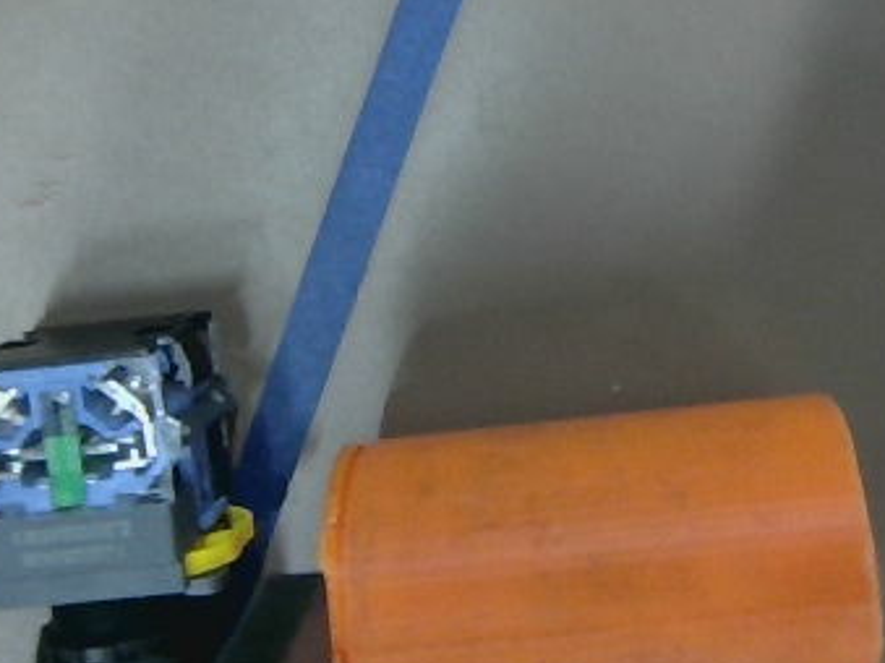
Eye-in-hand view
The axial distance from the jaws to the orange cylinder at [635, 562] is 1.4 centimetres.
